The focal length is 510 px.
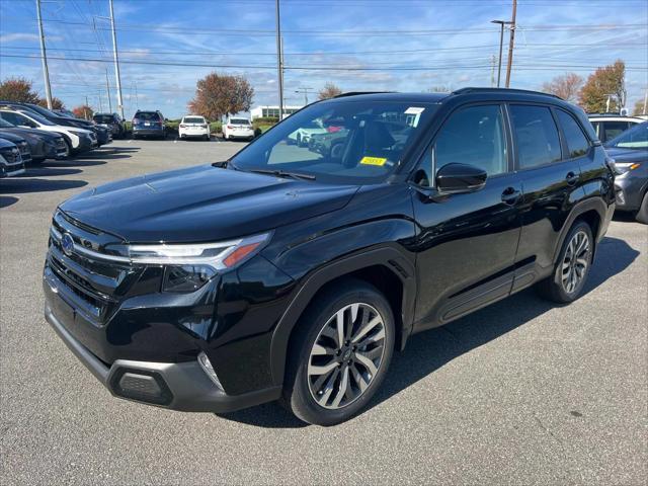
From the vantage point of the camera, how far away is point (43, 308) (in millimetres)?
4402

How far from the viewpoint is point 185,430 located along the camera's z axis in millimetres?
2818

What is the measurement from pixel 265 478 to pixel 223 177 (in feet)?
6.07

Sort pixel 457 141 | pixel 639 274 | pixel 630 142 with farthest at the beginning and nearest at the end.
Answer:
pixel 630 142
pixel 639 274
pixel 457 141

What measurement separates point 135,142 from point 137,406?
29594 millimetres

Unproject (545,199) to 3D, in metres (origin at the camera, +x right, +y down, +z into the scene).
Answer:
(1.73, -0.34, 4.03)

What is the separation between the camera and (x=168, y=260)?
7.50 ft

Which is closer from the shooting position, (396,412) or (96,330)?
(96,330)

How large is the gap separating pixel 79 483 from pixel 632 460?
274 centimetres

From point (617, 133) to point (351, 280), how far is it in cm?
1084

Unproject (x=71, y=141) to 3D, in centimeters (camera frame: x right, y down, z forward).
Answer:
(-875, -352, 1781)

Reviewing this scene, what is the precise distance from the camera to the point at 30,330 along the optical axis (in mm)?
3957

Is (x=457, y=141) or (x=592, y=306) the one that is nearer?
(x=457, y=141)

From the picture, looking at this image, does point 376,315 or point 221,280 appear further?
point 376,315

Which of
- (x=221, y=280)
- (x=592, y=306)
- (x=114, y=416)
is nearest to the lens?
(x=221, y=280)

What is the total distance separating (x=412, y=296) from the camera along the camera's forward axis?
10.00ft

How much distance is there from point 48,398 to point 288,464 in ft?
5.13

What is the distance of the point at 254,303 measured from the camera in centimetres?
233

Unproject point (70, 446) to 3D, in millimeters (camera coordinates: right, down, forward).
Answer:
(-1310, 1049, 2658)

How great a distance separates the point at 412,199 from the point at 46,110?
22.2 metres

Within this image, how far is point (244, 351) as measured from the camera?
2355 millimetres

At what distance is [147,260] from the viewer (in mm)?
2305

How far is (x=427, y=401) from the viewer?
124 inches
